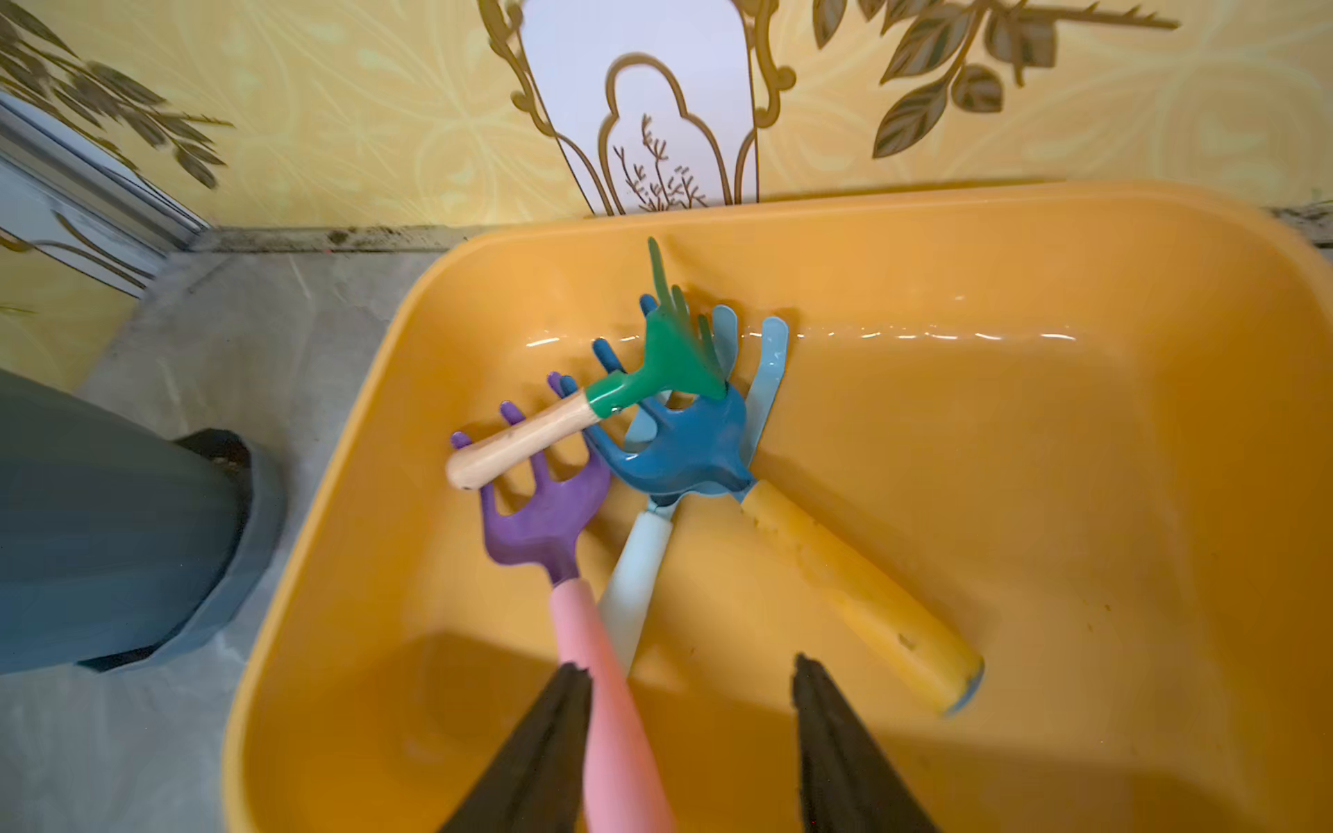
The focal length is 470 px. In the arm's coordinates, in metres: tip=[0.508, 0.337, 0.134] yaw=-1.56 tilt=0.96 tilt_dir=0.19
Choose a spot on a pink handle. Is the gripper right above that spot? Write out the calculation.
Pink handle: at (627, 805)
Where the gripper would land: (743, 682)
Error right in the picture ≈ -0.030 m
Error up in the picture ≈ -0.031 m
Picture right, in the arm's axes = (cos(yaw), sin(yaw)) = (cos(-1.56), sin(-1.56)) = (0.011, -1.000)
Picture up, in the arm's axes = (-sin(yaw), cos(yaw)) = (1.000, 0.011)
Move = error right × picture right + error up × picture up = -0.030 × (0.011, -1.000) + (-0.031) × (1.000, 0.011) = (-0.031, 0.030) m
New position = tip + move = (0.508, 0.337) + (-0.031, 0.030) = (0.477, 0.367) m
Length of the move = √((-0.031)² + 0.030²) = 0.043 m
Lined up (within 0.02 m)? 0.043 ≥ 0.02, so no
